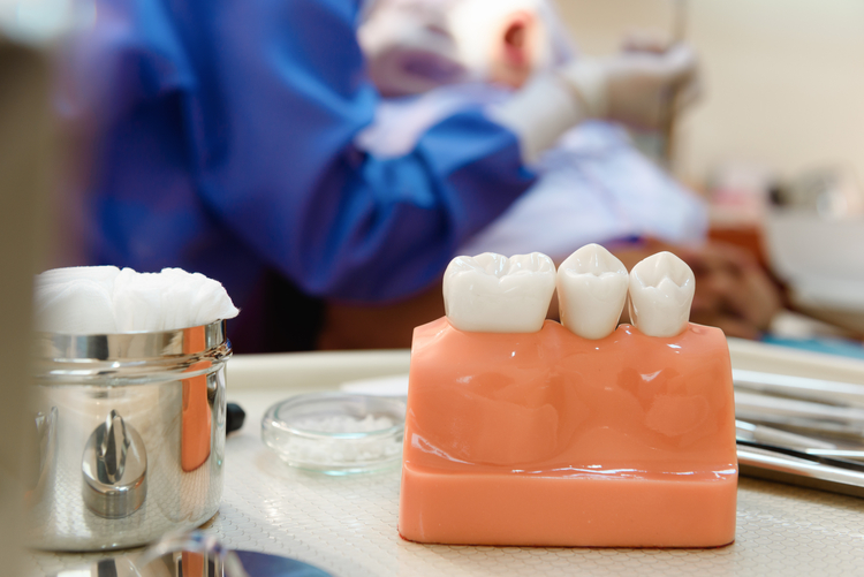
Q1. Is the breadth of the metal container smaller than 15 cm? Answer yes or no.
A1. yes

Q2. Is the breadth of the tooth crown at 499,293 smaller than 9 cm? Answer yes or no.
A2. yes

Q3. Is the breadth of the dental model at 569,410 smaller than 5.1 cm? Answer yes or no.
A3. no

Q4. Determine the length of the glass petri dish at 336,432. (Unit: centimeters) Just the number.
A4. 6.2

Q5. What's the camera's distance to the tooth crown at 499,293, in centimeters? Just the number.
A5. 33.3

Q6. Tell me which of the dental model at 569,410 and the glass petri dish at 336,432 is more distant from the lens.
A6. glass petri dish

